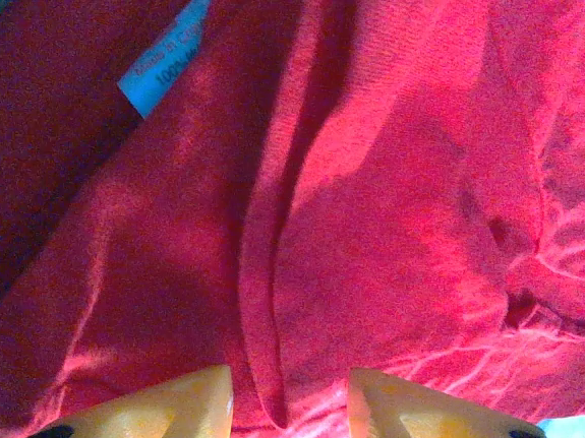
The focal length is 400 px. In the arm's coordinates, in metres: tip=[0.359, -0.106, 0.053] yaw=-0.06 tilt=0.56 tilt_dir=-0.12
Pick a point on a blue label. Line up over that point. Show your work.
Blue label: pixel (163, 61)
Where the gripper would land: (246, 332)
Offset right in the image: about -0.011 m
Offset up in the image: about 0.069 m
Image right, in the arm's axes = (cos(yaw), sin(yaw)) = (cos(-0.06), sin(-0.06)) = (0.998, -0.060)
Image up, in the arm's axes = (-sin(yaw), cos(yaw)) = (0.060, 0.998)
Move = offset right * image right + offset up * image up = -0.011 * (0.998, -0.060) + 0.069 * (0.060, 0.998) = (-0.007, 0.070) m
New position = tip + move = (0.359, -0.106) + (-0.007, 0.070) = (0.352, -0.036) m
Distance to move = sqrt((-0.007)^2 + 0.070^2) = 0.070 m
Lined up before the move (within 0.02 m)? 0.070 >= 0.02, so no
